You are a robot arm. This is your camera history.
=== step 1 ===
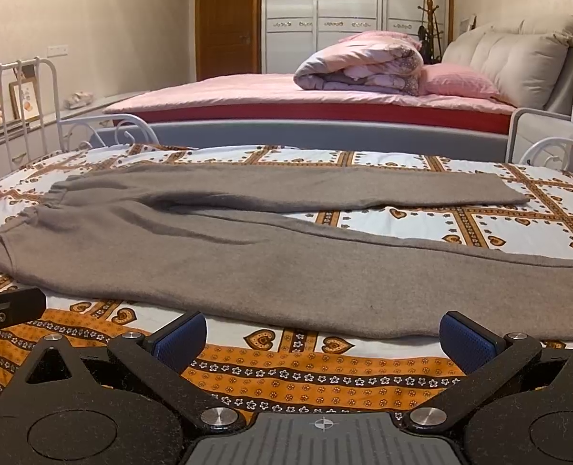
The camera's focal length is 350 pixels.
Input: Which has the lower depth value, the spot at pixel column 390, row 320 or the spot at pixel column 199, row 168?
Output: The spot at pixel column 390, row 320.
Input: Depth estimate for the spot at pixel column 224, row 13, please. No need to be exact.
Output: Roughly 3.68 m.
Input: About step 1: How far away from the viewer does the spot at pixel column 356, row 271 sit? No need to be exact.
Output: Roughly 0.37 m.
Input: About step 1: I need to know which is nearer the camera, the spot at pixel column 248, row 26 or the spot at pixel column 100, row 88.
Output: The spot at pixel column 100, row 88.
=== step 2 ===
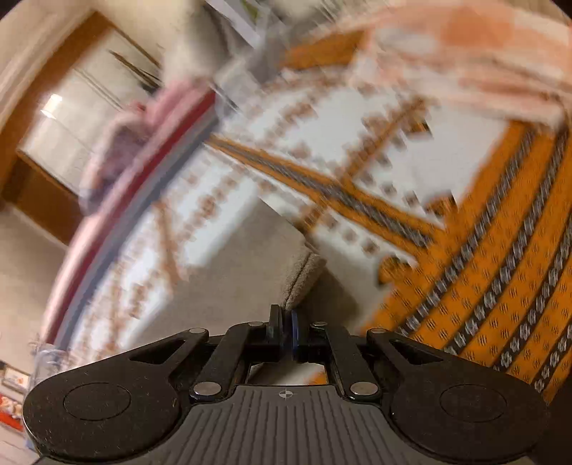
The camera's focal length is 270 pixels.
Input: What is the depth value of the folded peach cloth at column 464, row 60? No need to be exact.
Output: Roughly 0.18 m.
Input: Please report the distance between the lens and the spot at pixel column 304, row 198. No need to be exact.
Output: Roughly 0.26 m.
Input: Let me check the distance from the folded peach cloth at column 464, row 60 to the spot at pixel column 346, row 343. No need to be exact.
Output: Roughly 0.30 m.
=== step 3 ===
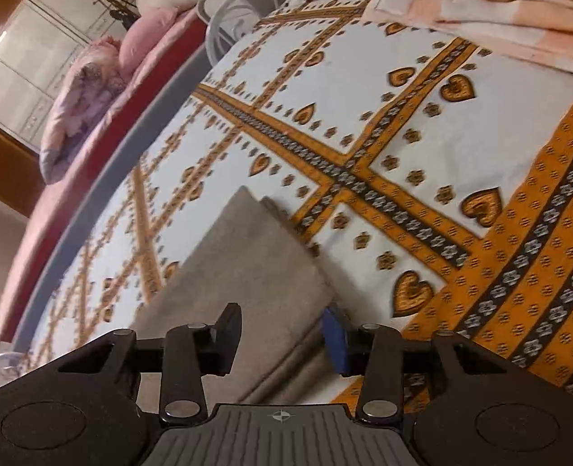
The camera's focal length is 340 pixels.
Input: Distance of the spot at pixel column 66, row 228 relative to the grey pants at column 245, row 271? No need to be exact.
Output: Roughly 1.23 m.
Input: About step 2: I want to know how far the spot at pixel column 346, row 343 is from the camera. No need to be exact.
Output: Roughly 0.08 m.
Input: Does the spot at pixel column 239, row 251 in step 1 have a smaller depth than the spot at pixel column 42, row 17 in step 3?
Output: Yes.
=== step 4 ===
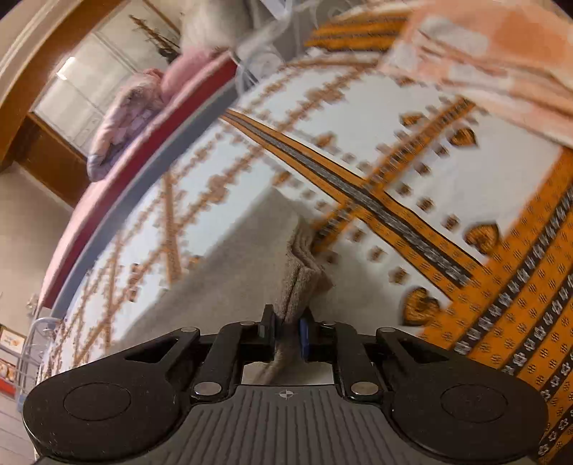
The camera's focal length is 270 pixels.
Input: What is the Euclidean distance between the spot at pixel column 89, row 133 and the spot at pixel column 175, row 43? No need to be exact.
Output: Roughly 1.65 m.
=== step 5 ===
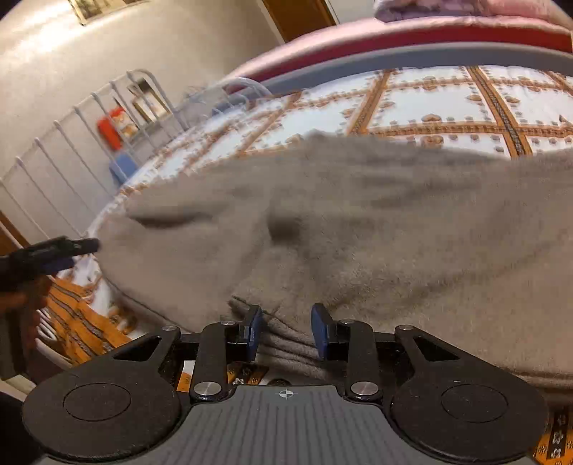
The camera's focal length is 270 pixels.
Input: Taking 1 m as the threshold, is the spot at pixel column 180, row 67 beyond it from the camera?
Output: Yes.
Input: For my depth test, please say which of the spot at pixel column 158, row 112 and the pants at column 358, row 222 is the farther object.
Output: The spot at pixel column 158, row 112.
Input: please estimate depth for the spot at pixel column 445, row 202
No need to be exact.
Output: Roughly 0.15 m.
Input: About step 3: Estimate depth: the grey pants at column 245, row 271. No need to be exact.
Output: Roughly 0.23 m.
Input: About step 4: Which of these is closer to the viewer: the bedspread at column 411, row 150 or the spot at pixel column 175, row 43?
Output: The bedspread at column 411, row 150.
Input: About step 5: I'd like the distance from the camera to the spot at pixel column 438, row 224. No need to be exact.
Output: Roughly 0.14 m.
